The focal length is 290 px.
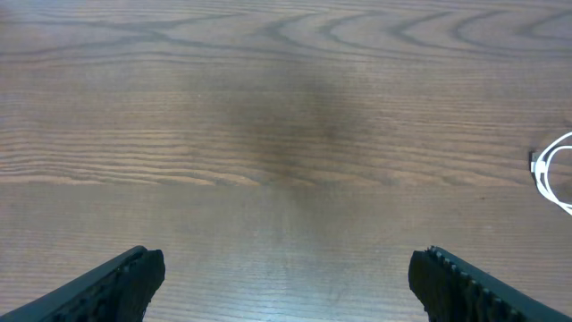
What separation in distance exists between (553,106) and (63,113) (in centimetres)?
71.5

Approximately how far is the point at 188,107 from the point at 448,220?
387 mm

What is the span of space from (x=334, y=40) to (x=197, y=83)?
0.732ft

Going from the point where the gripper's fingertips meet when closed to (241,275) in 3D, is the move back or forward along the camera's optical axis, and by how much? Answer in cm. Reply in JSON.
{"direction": "forward", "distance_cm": 25.8}

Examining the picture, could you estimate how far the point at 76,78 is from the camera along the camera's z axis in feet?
1.483

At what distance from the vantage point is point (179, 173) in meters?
0.396

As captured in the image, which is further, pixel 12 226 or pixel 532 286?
pixel 12 226

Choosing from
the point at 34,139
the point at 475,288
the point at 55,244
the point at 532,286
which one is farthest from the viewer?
the point at 34,139

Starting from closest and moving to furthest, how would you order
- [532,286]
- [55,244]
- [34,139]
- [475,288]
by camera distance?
[475,288] < [532,286] < [55,244] < [34,139]

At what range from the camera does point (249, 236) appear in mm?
367

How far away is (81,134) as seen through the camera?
421 mm

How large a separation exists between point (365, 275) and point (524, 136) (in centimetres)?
29.1

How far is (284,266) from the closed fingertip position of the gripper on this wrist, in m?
0.276

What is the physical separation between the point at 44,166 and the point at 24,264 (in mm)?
130

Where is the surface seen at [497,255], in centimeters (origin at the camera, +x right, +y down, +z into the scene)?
(25.4, 11.4, 35.0)

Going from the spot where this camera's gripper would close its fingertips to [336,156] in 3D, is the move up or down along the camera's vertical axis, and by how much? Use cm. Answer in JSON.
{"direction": "up", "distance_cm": 4.1}

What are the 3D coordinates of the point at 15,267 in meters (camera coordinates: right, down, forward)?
(-0.346, 0.135, 0.365)

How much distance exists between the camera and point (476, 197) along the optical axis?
0.372 meters

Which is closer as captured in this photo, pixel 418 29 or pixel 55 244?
pixel 55 244

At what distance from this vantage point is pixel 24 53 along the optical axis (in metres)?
0.471

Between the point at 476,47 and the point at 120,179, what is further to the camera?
the point at 476,47

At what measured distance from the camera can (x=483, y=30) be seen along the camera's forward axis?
44.9cm

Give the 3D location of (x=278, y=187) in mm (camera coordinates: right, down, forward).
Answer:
(-13, 34, 385)

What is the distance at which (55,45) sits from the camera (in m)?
0.473

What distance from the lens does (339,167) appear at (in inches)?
15.36

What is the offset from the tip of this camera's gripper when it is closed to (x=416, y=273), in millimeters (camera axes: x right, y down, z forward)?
(42, 2, -2)

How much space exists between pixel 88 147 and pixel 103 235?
0.434ft
